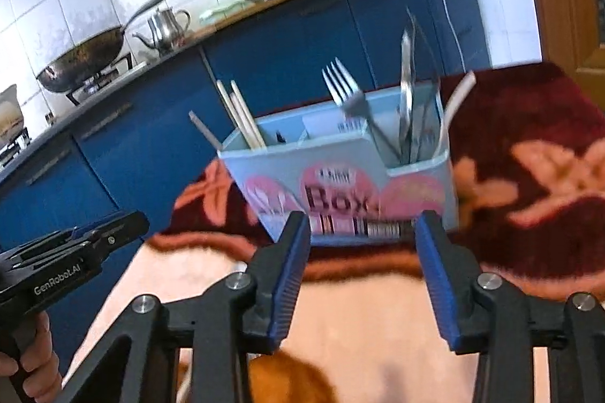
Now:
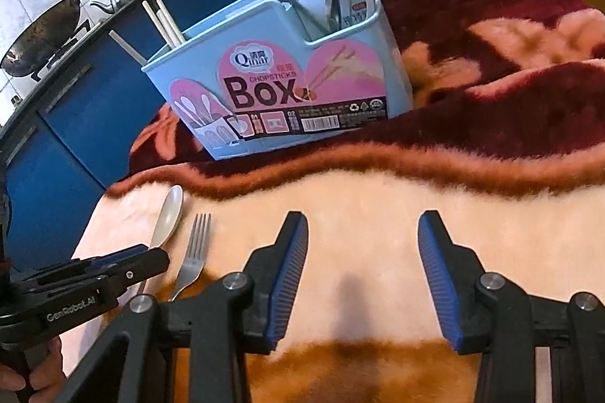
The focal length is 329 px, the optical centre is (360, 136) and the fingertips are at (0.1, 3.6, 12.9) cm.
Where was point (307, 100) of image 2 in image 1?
[376, 213]
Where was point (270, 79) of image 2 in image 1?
[348, 193]
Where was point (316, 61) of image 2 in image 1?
[392, 185]
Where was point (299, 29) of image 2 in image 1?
[380, 156]
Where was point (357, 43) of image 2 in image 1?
[429, 175]
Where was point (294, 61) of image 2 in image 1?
[373, 183]
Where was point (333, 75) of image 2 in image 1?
[403, 197]
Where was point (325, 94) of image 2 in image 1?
[393, 211]
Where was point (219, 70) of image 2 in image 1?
[302, 178]
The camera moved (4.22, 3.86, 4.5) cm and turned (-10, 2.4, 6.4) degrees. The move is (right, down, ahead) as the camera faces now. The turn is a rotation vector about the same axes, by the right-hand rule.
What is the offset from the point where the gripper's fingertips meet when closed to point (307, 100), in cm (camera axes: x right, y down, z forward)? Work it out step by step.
In image 1: (376, 213)
Lens distortion: small
Without the rotation = (376, 213) rotated by (10, -2.4, -6.4) degrees = (367, 153)
Disparity in x = 367 − 307 = 60 px
Pixels from centre = 367 − 360 = 7 px
Depth = (focal length × move right − pixels from centre × move ahead) ÷ disparity = (329 × 4.22 − 7 × 4.5) ÷ 60 = (1388.38 − 31.5) ÷ 60 = 1356.88 ÷ 60 = 22.6 cm
Right of the camera = (x − centre x) × depth ÷ focal length = (307 − 360) × 22.6 ÷ 329 = -3.6 cm
Down from the camera = (y − centre y) × depth ÷ focal length = (100 − 136) × 22.6 ÷ 329 = -2.5 cm
Offset = (right, down, depth) − fingertips = (-3.6, -2.5, 22.6) − (0.1, 3.6, 12.9) = (-3.7, -6.1, 9.7) cm
If I closed now, would that point be between the fingertips? no
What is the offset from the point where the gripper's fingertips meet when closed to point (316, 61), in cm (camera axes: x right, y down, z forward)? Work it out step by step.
In image 1: (392, 185)
Lens distortion: small
Without the rotation = (392, 185) rotated by (10, -2.4, -6.4) degrees = (380, 124)
Disparity in x = 380 − 316 = 64 px
Pixels from centre = 380 − 360 = 20 px
Depth = (focal length × move right − pixels from centre × move ahead) ÷ disparity = (329 × 4.22 − 20 × 4.5) ÷ 64 = (1388.38 − 90) ÷ 64 = 1298.38 ÷ 64 = 20.3 cm
Right of the camera = (x − centre x) × depth ÷ focal length = (316 − 360) × 20.3 ÷ 329 = -2.7 cm
Down from the camera = (y − centre y) × depth ÷ focal length = (61 − 136) × 20.3 ÷ 329 = -4.6 cm
Offset = (right, down, depth) − fingertips = (-2.7, -4.6, 20.3) − (0.1, 3.6, 12.9) = (-2.8, -8.2, 7.4) cm
If I closed now, would that point be between the fingertips? no
